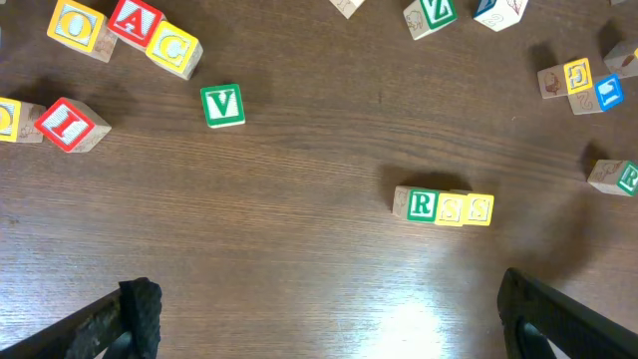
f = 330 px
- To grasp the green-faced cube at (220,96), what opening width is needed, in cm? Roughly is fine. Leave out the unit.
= 3
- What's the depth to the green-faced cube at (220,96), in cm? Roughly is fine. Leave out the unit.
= 26
